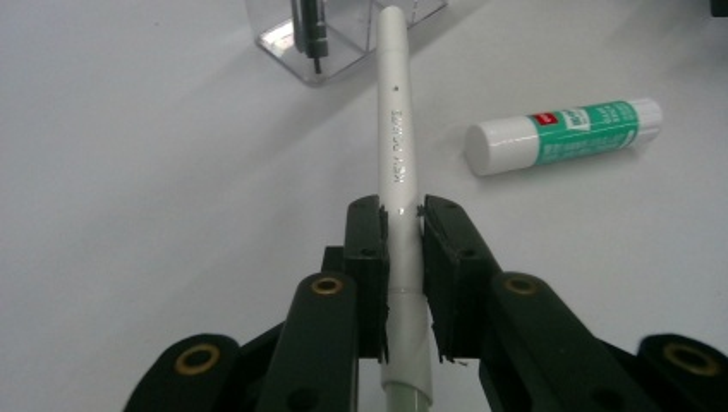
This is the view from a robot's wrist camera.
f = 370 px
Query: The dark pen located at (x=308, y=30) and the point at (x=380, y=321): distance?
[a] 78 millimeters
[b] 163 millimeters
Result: b
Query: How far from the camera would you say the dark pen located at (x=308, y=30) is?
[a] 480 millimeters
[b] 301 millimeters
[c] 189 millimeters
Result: c
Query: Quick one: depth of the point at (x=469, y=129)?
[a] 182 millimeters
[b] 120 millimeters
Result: a
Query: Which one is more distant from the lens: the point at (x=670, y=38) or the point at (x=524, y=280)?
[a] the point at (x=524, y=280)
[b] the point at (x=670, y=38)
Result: b
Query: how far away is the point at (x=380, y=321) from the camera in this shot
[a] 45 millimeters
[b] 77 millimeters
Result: b
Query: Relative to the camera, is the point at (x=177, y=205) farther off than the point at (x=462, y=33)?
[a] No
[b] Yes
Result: a
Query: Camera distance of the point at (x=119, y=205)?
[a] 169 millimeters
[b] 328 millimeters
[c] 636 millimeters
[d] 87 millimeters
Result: a
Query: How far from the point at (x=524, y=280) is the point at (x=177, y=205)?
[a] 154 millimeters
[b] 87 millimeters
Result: a
